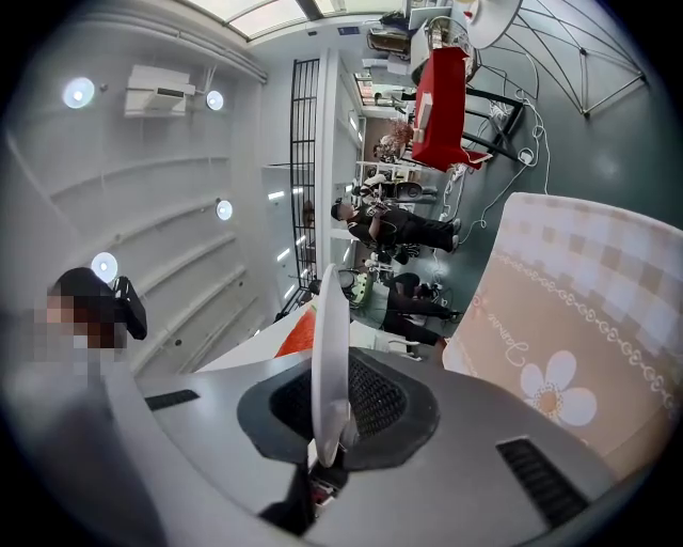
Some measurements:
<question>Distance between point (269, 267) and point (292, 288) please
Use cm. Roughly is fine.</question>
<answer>The estimated distance from point (292, 288) to point (269, 267) is 286 cm.</answer>
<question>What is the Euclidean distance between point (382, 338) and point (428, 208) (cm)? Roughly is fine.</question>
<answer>Point (382, 338) and point (428, 208) are 257 cm apart.</answer>
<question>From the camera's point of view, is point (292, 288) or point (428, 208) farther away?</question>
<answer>Of point (428, 208) and point (292, 288), the more remote from the camera is point (292, 288).</answer>
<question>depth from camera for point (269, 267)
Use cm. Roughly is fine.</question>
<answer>Point (269, 267) appears at a camera distance of 669 cm.</answer>
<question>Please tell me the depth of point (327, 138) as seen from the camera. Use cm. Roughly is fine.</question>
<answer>The camera's distance to point (327, 138) comes out to 356 cm.</answer>
